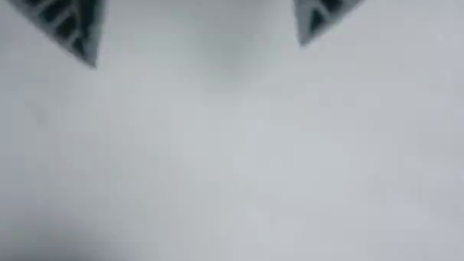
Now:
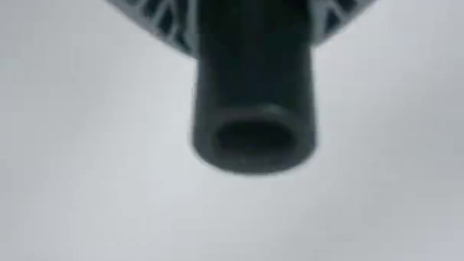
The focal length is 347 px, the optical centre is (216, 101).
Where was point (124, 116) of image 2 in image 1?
[3, 23]
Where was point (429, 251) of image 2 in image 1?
[417, 93]
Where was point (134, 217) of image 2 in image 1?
[32, 139]
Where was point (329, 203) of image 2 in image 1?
[281, 66]
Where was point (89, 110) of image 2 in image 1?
out of view
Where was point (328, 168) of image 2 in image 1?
[273, 27]
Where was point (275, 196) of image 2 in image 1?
[212, 74]
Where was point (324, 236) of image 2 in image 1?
[281, 106]
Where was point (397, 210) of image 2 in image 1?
[367, 56]
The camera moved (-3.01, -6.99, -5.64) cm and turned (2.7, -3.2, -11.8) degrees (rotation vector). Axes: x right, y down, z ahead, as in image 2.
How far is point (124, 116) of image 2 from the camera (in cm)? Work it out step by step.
Match in image 1: (3, 23)
Lens distortion: small
With the camera's turn undone = (3, 23) rotated by (-2.7, 3.2, 11.8) degrees = (49, 4)
Parallax in y = 4 - 116 = -112 px
Pixels from centre = 4 - 101 = -97 px
Depth = (focal length * move down - pixels from centre * move ahead) / parallax = (347 * (-6.99) - (-97) * (-5.64)) / (-112) = (-2425.53 - 547.08) / (-112) = -2972.61 / (-112) = 26.5 cm
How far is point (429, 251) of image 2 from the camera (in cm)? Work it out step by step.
Match in image 1: (417, 93)
Lens distortion: small
With the camera's turn undone = (417, 93) rotated by (-2.7, 3.2, 11.8) degrees = (440, 154)
Parallax in y = 154 - 251 = -97 px
Pixels from centre = 154 - 101 = 53 px
Depth = (focal length * move down - pixels from centre * move ahead) / parallax = (347 * (-6.99) - 53 * (-5.64)) / (-97) = (-2425.53 - (-298.92)) / (-97) = -2126.61 / (-97) = 21.9 cm
